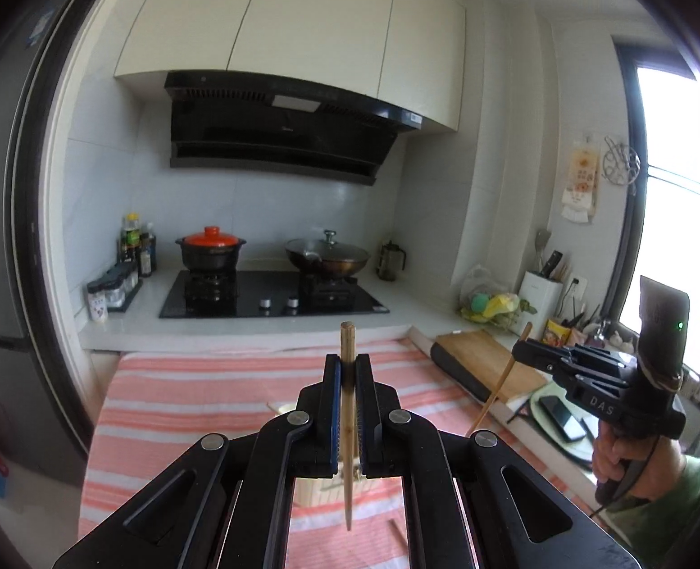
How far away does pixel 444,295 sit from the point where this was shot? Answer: 1069 millimetres
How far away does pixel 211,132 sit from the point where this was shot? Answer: 803 millimetres
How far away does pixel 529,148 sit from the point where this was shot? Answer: 827 millimetres
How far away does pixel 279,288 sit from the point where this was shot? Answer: 1002 millimetres
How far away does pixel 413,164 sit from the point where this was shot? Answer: 1233 millimetres
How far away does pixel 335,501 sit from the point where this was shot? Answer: 338 millimetres
